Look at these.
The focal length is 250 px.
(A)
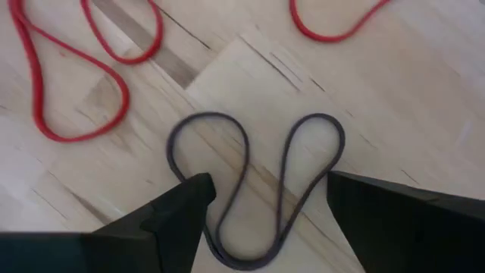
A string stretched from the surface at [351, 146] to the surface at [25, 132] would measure 14.8 centimeters.
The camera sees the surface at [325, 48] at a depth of 10.9 centimeters.
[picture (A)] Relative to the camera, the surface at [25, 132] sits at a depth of 11.0 centimeters.
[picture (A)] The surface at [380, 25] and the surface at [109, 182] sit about 14.1 centimeters from each other.
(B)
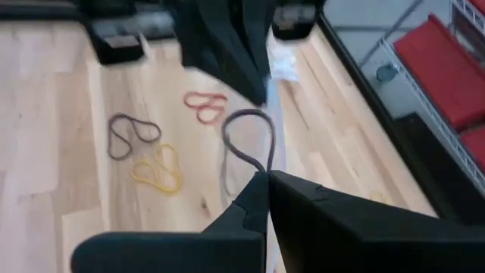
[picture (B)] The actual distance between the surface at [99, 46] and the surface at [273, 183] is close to 15.6 centimeters.
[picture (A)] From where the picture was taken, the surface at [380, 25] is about 10.7 centimeters away.
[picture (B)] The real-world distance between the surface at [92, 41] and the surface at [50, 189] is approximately 24.1 centimeters.
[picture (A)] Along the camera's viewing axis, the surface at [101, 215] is 11.2 centimeters out.
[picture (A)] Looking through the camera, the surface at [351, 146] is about 11.0 centimeters away.
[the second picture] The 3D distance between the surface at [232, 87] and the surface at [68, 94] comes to 33.1 centimeters.
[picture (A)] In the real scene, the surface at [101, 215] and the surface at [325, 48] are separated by 12.7 centimeters, point to point.
